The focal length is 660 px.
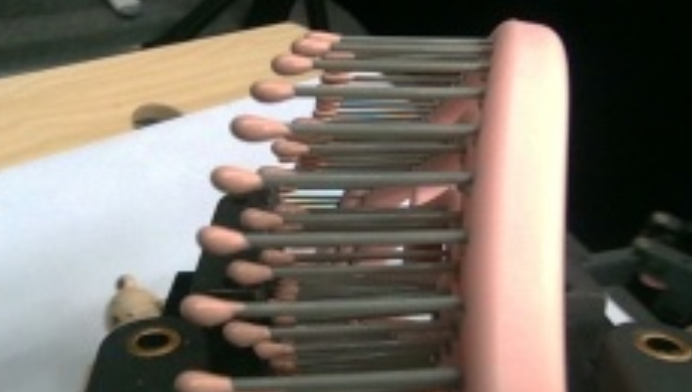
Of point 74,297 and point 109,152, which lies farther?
point 109,152

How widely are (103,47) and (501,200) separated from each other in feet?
5.46

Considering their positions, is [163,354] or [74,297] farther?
[74,297]

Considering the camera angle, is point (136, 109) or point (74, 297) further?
point (136, 109)

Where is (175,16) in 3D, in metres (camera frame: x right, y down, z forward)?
(-0.470, -0.493, 1.775)

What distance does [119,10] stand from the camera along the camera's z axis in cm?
166.1

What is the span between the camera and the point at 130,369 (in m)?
0.07

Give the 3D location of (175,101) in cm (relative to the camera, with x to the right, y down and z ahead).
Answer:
(-14.6, -8.1, 55.1)

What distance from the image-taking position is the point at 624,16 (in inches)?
46.95

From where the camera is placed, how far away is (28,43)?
146.5 cm

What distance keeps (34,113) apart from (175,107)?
4.49 inches

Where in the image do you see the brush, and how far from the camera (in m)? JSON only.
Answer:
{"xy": [510, 288], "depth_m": 0.066}

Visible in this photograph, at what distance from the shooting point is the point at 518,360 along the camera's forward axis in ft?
0.21

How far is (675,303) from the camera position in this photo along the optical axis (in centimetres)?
36.1

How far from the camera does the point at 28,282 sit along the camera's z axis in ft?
1.21

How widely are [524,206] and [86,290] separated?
36.0cm

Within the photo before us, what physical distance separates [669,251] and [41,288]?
0.35 meters

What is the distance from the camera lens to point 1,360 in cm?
33.4
